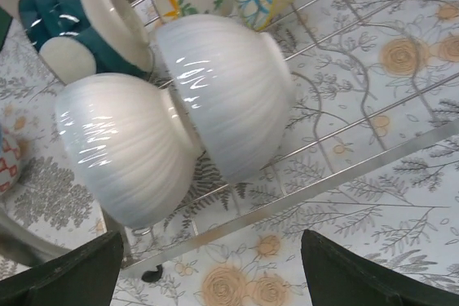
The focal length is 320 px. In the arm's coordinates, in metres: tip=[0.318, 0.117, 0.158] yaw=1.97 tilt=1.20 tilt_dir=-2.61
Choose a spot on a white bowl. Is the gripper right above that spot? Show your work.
White bowl: at (228, 70)
Going straight down, the gripper lands at: (267, 265)
Offset right in the image ≈ 0.010 m (measured parallel to the ground, though from here the point appears left of the landing spot)
Offset up in the image ≈ 0.091 m
Image right, in the arm's axes = (cos(yaw), sin(yaw)) = (cos(1.97), sin(1.97)) = (-0.389, 0.921)
Image up, in the arm's axes = (-sin(yaw), cos(yaw)) = (-0.921, -0.389)
Move = offset right × image right + offset up × image up = 0.010 × (-0.389, 0.921) + 0.091 × (-0.921, -0.389) = (-0.088, -0.026) m
Goal = tip + move = (0.318, 0.117) + (-0.088, -0.026) = (0.230, 0.091) m
Length of the move = √((-0.088)² + (-0.026)²) = 0.092 m
Lined up (within 0.02 m)? 0.092 ≥ 0.02, so no
